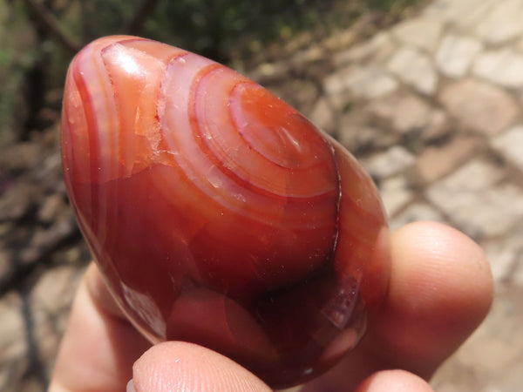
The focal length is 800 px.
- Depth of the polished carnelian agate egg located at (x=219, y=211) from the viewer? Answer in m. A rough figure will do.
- 0.09 m
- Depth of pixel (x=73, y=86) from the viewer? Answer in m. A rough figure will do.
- 0.10 m
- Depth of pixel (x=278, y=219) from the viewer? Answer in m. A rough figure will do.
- 0.09 m
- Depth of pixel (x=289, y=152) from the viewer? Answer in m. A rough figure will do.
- 0.10 m
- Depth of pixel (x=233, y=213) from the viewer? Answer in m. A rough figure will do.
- 0.09 m
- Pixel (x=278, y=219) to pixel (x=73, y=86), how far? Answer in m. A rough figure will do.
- 0.03 m
